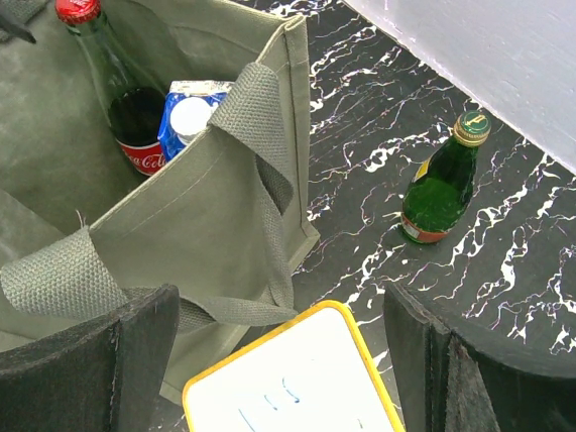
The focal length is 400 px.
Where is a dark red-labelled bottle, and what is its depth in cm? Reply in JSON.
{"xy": [128, 93], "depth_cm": 34.6}
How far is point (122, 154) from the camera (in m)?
0.390
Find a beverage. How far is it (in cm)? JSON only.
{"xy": [440, 189], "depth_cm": 38.9}
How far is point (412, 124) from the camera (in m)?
0.558
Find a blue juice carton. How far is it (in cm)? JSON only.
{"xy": [192, 100], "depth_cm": 27.3}
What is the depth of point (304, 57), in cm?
22.9
